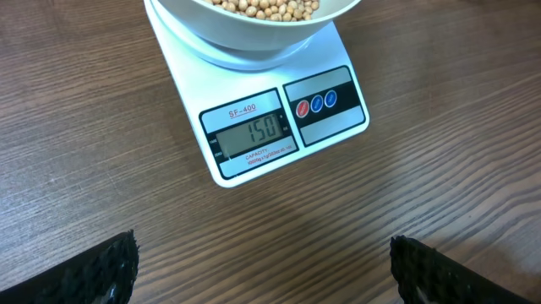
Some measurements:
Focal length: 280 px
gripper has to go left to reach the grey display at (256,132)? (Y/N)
Y
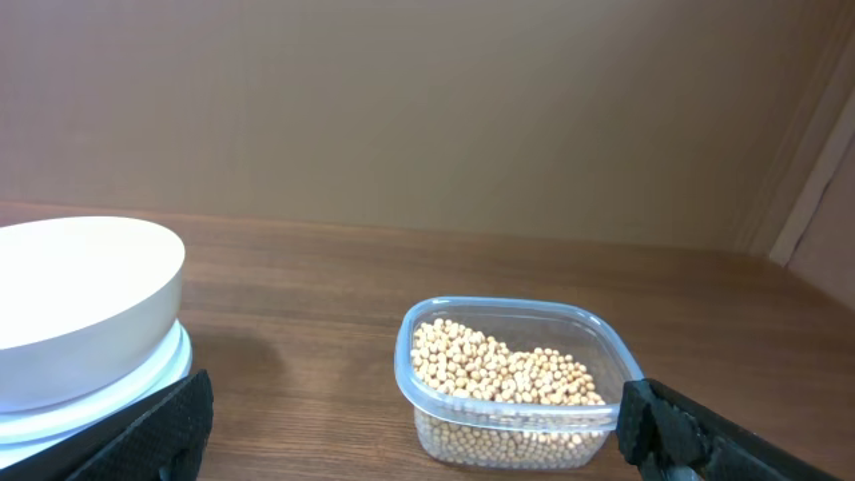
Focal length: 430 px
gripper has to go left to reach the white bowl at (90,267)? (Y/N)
Y
